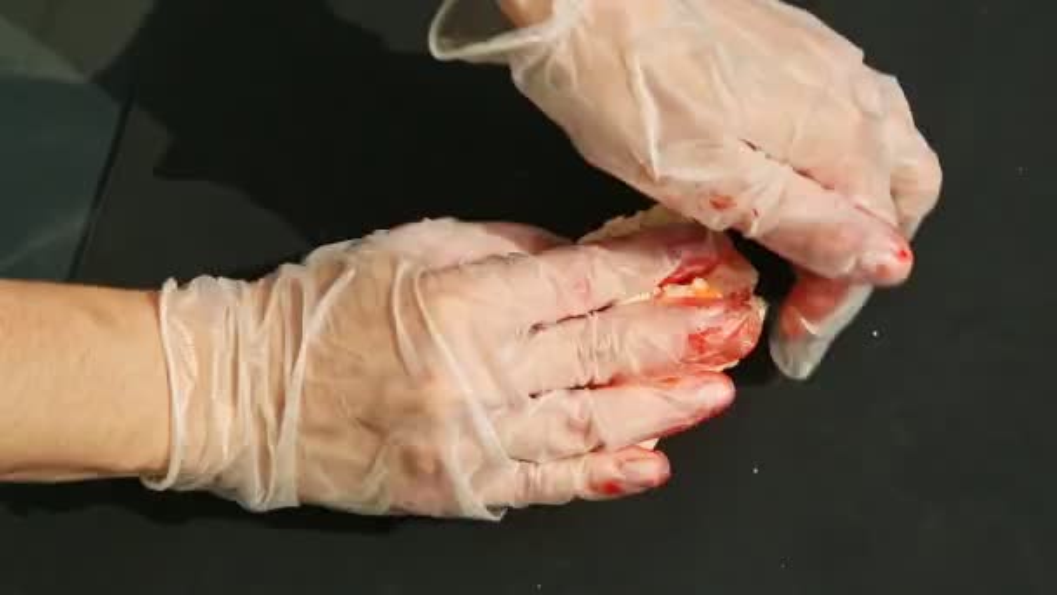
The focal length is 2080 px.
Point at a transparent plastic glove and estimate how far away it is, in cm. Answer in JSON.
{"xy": [445, 371], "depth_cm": 64.7}
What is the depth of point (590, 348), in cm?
66.3
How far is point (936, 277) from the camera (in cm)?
70.0
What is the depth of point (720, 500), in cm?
68.8
